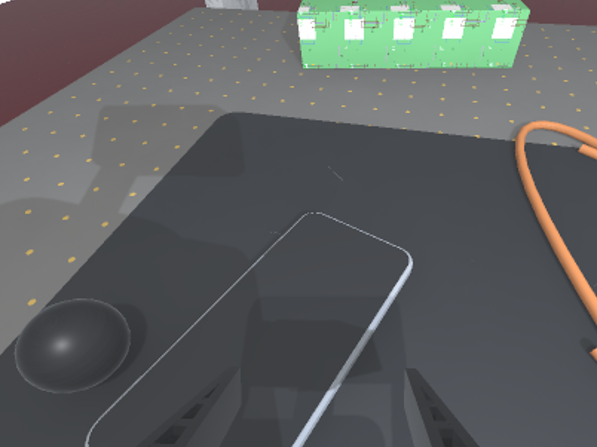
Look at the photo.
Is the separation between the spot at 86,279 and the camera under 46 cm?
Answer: Yep.
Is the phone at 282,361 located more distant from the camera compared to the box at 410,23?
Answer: Nope.
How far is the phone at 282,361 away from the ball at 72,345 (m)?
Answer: 0.083 m.
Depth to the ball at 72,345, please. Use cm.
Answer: 14.8 cm.
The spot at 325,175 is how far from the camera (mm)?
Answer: 261 mm.
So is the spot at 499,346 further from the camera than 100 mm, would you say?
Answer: Yep.
